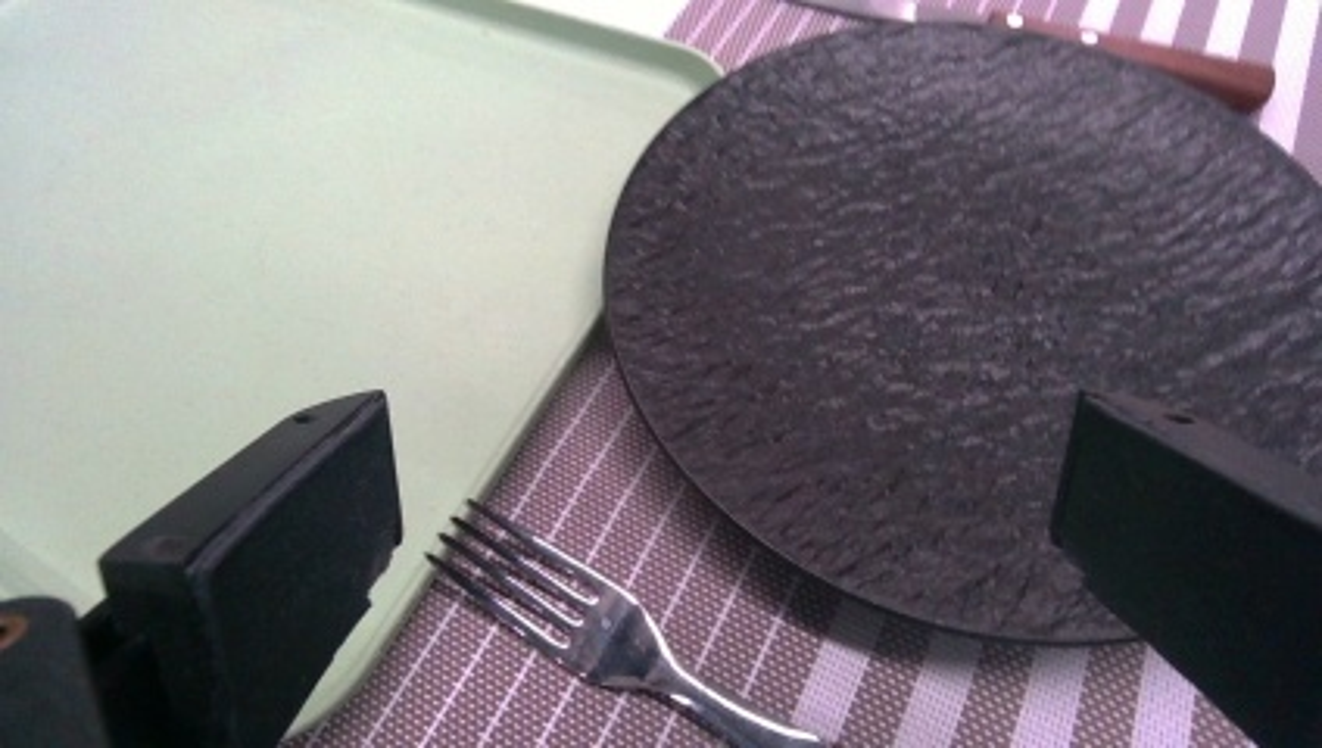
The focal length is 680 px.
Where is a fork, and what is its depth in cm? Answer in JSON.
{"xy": [600, 634], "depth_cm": 17.2}
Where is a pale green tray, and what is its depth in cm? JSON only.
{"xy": [313, 176], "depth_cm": 26.0}
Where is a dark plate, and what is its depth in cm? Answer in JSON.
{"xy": [952, 225], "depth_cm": 21.3}
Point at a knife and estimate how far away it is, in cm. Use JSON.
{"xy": [1236, 82], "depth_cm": 23.4}
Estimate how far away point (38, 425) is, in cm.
21.5
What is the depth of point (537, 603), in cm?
17.7
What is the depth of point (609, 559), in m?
0.18
